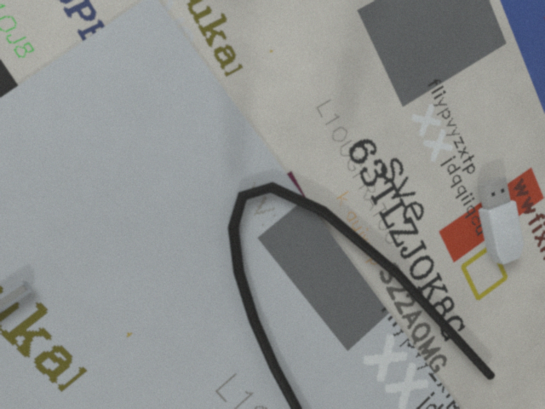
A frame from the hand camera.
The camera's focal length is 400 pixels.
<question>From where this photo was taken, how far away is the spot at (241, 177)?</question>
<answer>0.157m.</answer>
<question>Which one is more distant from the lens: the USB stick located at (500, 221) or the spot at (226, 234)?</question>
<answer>The USB stick located at (500, 221) is deeper.</answer>
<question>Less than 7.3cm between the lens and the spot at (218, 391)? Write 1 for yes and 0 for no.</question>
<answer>0</answer>
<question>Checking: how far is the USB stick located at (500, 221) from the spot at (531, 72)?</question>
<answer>Roughly 0.073m.</answer>
